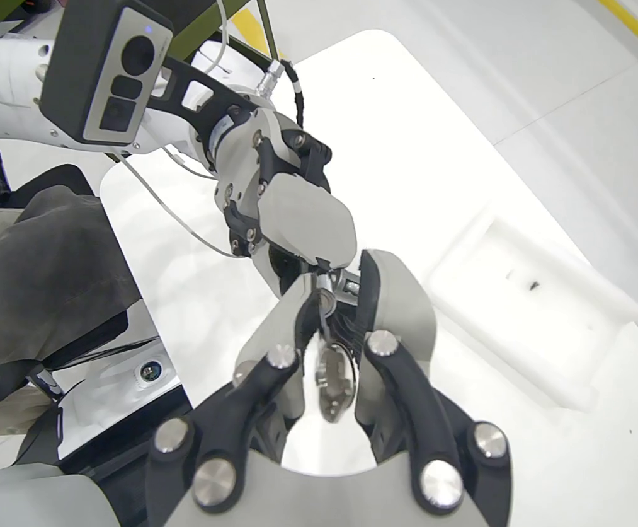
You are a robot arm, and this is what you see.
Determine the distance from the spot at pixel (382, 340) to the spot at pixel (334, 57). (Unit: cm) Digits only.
61.5
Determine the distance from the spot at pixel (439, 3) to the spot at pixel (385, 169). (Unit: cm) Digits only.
142.2
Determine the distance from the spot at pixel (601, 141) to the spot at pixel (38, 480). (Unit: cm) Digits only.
183.6
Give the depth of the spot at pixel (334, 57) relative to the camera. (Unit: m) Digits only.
0.552
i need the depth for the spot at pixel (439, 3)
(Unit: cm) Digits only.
133.0
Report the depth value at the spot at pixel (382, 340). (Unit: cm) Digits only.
8.3
